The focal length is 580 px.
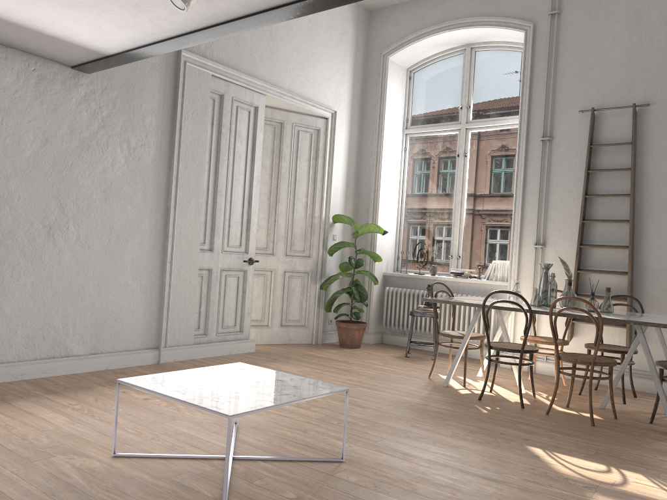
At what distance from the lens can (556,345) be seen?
4.41m

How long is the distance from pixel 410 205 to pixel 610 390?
13.0ft

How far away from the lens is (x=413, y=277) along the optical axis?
7388mm

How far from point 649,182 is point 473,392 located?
272 centimetres

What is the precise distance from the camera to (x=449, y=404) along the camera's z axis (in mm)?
4514

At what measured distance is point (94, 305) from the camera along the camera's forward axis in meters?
4.85

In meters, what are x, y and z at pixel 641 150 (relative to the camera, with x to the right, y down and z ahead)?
(3.02, -1.03, 5.67)

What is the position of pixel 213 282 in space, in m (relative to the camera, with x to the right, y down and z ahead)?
(-1.22, 0.28, 5.89)

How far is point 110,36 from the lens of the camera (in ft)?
12.7

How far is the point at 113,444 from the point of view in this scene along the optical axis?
2937mm

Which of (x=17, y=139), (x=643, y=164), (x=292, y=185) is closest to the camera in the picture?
(x=17, y=139)

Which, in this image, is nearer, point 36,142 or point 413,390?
point 36,142

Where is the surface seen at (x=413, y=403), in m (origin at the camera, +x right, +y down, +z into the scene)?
(0.62, 1.15, 4.48)

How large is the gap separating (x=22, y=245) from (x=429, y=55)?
553 centimetres

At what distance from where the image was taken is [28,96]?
435cm

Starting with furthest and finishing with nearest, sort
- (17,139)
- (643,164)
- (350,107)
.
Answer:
(350,107), (643,164), (17,139)

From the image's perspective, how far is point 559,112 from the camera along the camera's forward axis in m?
6.17

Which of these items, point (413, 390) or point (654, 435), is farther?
point (413, 390)

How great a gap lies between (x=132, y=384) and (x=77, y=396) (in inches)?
56.9

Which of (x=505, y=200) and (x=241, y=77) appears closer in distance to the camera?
(x=241, y=77)

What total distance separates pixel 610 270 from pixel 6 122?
217 inches

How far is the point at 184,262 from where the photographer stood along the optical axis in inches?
219

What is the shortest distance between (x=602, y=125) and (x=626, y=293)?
1727 mm
